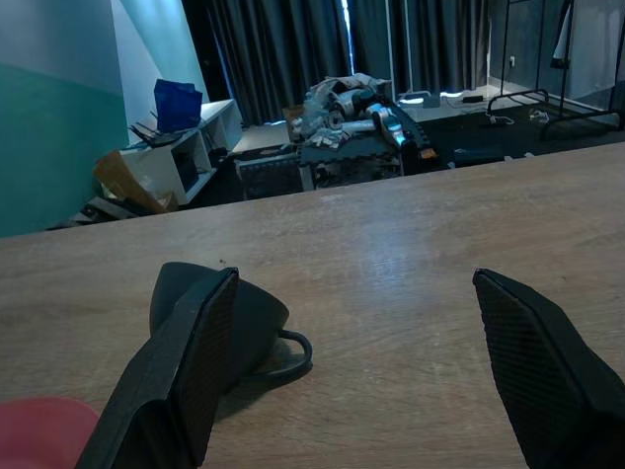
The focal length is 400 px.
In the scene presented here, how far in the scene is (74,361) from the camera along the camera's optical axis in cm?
31.9

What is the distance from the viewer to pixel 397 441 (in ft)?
0.674

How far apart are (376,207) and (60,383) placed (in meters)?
0.344

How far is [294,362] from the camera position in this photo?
27.8 cm

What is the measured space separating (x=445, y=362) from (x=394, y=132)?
4.764 feet

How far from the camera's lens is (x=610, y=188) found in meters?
0.405

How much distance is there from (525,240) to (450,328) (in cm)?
13.6

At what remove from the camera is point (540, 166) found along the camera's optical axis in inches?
19.19

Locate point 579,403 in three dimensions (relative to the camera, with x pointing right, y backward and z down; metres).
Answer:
(0.044, -0.067, 0.028)

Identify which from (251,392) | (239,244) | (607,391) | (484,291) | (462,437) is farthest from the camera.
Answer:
(239,244)

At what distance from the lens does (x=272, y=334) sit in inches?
10.22

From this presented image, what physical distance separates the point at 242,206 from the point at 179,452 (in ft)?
1.635

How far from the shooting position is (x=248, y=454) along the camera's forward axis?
0.214 m

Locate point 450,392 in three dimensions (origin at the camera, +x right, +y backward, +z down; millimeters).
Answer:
(78, -226, 89)

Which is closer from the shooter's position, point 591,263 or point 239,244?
point 591,263

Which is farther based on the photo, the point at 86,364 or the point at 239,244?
the point at 239,244

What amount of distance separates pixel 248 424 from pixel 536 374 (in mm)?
193

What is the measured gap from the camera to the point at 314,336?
0.948 feet

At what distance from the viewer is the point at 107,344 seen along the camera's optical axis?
1.090 feet

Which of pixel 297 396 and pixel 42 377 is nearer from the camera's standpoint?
pixel 297 396

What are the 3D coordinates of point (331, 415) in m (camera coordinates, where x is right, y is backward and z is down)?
(0.011, -0.226, 0.101)

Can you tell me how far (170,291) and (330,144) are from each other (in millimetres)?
1560

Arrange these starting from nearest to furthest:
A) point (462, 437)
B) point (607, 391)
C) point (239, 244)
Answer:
point (607, 391), point (462, 437), point (239, 244)
